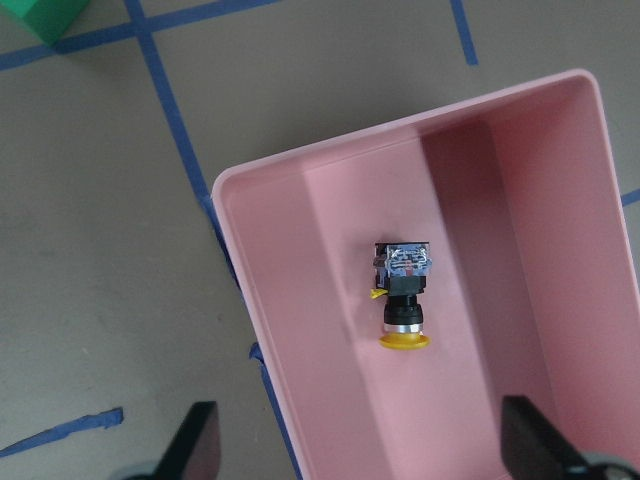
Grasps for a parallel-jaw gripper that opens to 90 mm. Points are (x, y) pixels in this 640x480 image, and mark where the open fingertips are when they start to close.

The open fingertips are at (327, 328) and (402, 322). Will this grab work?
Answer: No

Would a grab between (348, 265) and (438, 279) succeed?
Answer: Yes

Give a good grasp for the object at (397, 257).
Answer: [[354, 291], [427, 289]]

